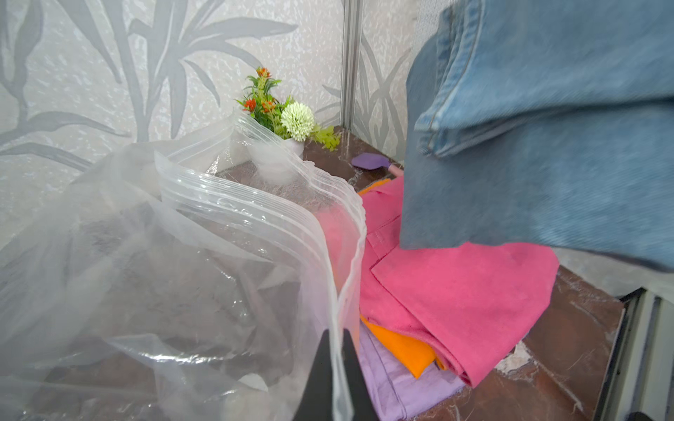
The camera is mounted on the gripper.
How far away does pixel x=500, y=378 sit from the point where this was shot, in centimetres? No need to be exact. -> It's roughly 30 cm from the lens.
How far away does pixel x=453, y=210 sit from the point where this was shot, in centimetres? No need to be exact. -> It's roughly 19 cm from the lens.
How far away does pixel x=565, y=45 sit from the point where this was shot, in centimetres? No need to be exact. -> It's roughly 12 cm from the lens.
